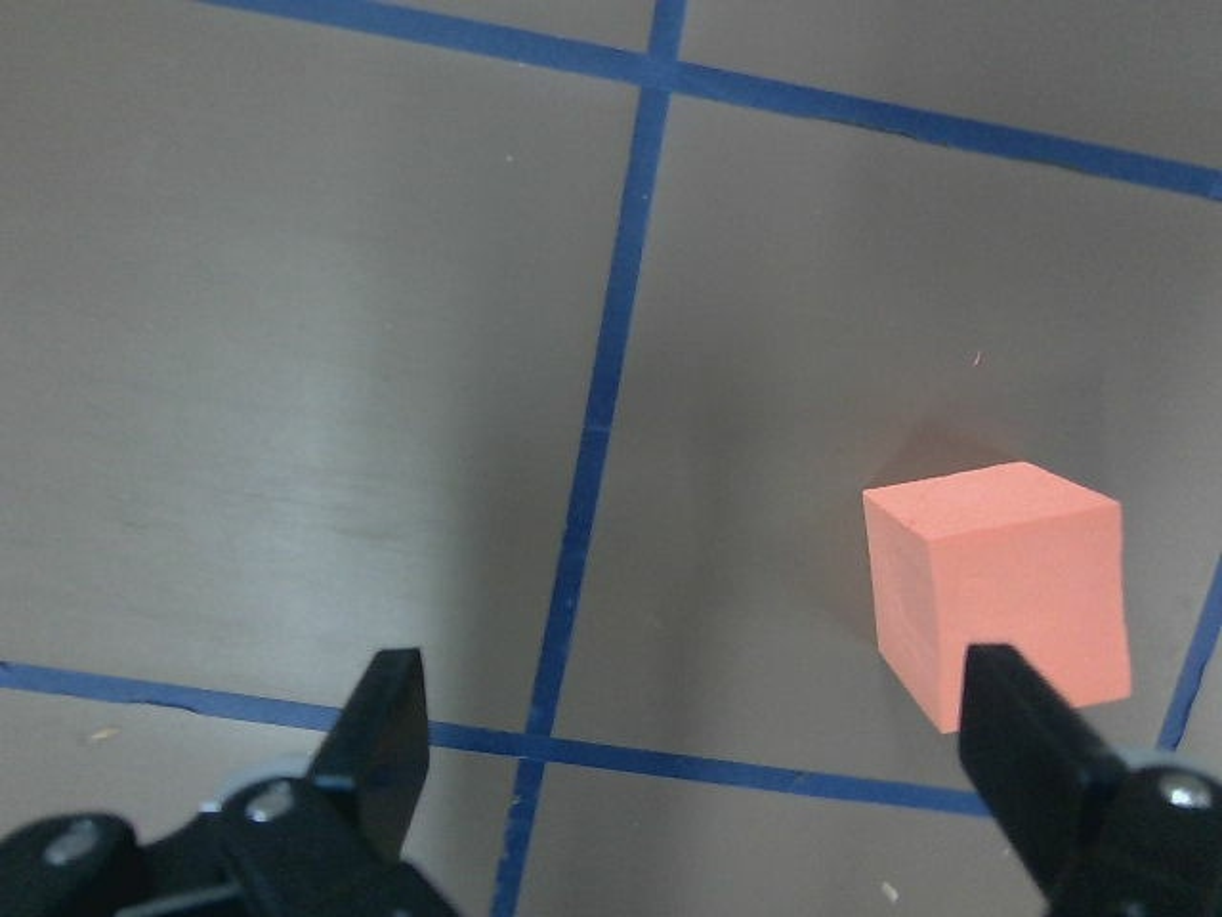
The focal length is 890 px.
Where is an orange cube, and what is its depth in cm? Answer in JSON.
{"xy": [1003, 553], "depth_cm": 26.5}
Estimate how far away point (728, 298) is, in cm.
30.5
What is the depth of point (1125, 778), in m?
0.11
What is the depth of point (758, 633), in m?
0.33
